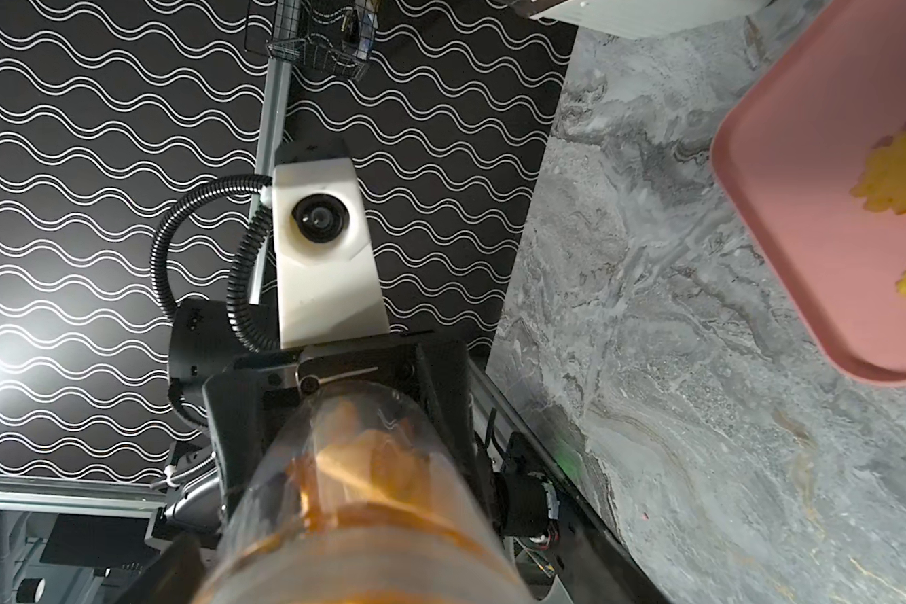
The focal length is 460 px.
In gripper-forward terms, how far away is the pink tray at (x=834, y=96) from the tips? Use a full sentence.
Projected onto the approach axis, the distance from the fingertips to the pink tray at (x=834, y=96) comes to 26.1cm.
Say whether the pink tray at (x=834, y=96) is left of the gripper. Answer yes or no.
no
